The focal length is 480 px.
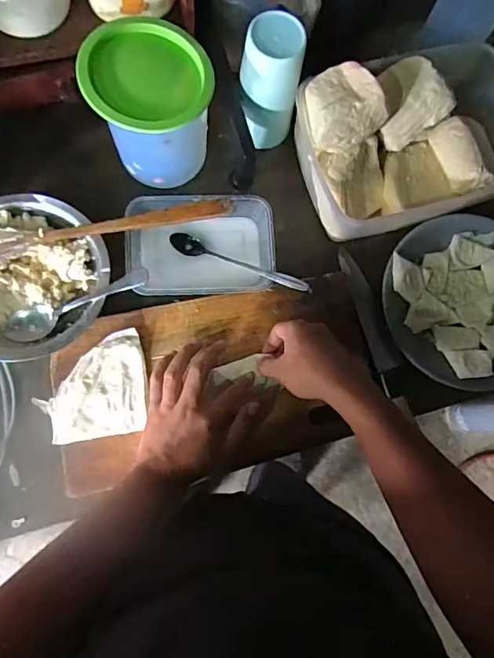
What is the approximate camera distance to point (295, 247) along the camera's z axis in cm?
62.9

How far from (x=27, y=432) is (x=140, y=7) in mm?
473

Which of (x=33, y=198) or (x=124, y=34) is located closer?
(x=124, y=34)

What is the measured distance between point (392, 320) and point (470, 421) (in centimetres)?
97.4

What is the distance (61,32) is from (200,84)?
0.574 feet

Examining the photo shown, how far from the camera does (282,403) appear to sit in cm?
54.8

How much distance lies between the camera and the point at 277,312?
567 millimetres

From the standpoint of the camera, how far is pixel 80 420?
520 mm

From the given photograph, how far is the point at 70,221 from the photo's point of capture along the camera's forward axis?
20.97 inches

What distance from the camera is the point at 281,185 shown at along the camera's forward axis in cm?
62.9

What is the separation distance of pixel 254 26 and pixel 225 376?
0.37 meters

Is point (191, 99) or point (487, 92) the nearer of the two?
point (191, 99)

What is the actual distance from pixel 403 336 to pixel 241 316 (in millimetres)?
196

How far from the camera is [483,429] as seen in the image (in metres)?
1.38

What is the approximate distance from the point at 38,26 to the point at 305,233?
14.71 inches

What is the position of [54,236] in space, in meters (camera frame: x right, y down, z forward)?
(-0.213, -0.103, 0.526)

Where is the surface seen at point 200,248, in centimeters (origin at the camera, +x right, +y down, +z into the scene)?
(-5.8, -9.9, 58.6)

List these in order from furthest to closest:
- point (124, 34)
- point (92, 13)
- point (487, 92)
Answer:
point (487, 92)
point (92, 13)
point (124, 34)

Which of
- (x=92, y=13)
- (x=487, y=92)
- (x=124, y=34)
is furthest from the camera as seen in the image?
(x=487, y=92)

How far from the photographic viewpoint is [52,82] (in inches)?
21.29

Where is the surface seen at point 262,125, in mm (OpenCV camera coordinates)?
(19, -248, 580)

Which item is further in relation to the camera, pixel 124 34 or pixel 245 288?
pixel 245 288

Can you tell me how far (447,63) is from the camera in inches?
23.09
